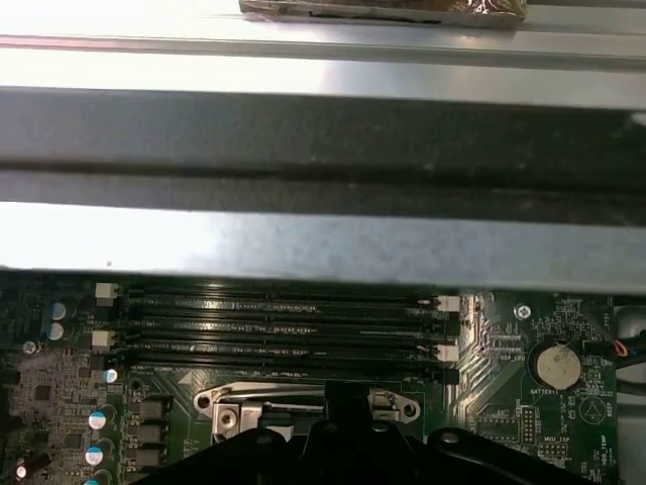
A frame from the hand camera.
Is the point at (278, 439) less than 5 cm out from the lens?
nope
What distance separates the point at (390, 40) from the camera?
22 cm
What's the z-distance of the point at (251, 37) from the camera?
22 cm
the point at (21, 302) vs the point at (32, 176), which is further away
the point at (21, 302)
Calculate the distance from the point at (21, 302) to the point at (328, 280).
21 cm
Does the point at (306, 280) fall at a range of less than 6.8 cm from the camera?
yep
